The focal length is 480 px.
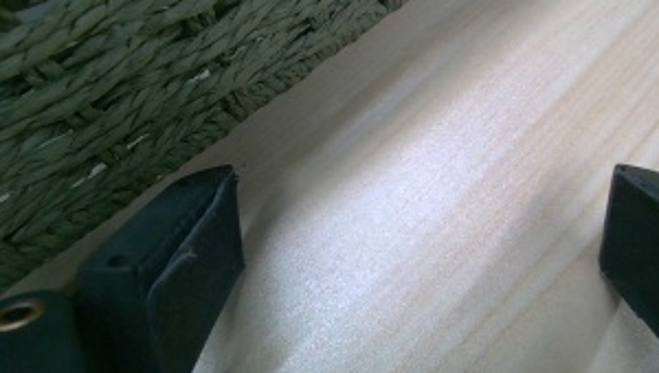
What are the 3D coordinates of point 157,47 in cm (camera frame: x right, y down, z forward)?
(-3.5, -2.9, 9.9)

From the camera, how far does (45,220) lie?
9.8 cm

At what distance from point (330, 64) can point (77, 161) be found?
0.061 m

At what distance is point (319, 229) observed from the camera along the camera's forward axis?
108 mm

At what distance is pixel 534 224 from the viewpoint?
104 mm

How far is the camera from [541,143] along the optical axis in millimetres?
113

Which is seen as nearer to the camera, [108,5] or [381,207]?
[108,5]

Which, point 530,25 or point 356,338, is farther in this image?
point 530,25

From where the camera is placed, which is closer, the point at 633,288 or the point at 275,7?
the point at 633,288

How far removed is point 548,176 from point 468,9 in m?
0.056

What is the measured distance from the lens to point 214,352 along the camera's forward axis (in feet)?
0.326

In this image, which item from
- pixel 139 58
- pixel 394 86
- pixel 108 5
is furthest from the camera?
pixel 394 86

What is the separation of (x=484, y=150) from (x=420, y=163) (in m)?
0.016

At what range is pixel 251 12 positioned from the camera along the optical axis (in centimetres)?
10.7

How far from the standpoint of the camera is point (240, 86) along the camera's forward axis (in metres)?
0.104

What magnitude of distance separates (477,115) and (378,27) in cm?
3.9

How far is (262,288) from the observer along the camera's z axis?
0.100 metres

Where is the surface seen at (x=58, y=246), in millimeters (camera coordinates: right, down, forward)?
(-55, 12, 103)

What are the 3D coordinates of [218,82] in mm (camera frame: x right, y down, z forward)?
(-24, -23, 105)

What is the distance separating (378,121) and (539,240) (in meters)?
0.047

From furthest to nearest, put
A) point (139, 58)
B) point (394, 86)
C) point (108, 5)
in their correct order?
1. point (394, 86)
2. point (139, 58)
3. point (108, 5)

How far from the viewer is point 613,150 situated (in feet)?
0.362
